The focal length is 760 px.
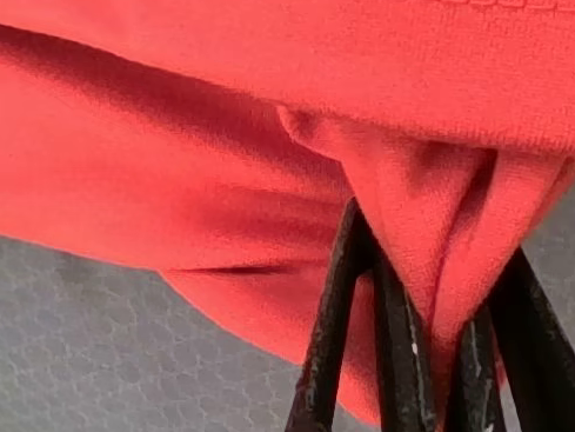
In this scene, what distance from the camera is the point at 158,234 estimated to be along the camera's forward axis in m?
0.142

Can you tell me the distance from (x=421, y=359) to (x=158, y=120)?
6.3 cm

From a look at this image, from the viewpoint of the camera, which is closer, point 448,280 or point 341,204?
point 448,280

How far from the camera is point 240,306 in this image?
0.144 meters

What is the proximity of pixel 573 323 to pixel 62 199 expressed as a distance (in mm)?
102

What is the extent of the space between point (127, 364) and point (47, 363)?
26 millimetres

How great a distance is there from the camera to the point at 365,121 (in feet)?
0.333

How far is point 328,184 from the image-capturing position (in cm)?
12.6

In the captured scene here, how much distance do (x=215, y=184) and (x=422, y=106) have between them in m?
0.050

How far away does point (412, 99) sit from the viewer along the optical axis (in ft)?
0.315

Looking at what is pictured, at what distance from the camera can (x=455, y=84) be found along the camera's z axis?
0.305 ft

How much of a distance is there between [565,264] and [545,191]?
4.9 centimetres

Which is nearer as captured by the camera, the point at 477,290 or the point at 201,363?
the point at 477,290

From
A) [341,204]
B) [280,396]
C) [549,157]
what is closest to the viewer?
[549,157]

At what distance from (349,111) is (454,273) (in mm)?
26

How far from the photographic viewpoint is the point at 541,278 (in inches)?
5.63

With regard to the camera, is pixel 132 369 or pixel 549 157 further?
pixel 132 369

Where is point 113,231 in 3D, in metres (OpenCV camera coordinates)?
(-0.033, 0.003, 0.147)

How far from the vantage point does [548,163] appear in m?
0.096

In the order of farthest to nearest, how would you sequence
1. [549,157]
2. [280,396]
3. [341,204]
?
[280,396] → [341,204] → [549,157]

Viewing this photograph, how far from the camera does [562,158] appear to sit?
0.095 meters

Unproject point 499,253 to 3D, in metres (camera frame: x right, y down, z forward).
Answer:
(0.028, 0.005, 0.097)

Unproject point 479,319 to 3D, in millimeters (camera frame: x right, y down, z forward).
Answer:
(25, 14, 98)
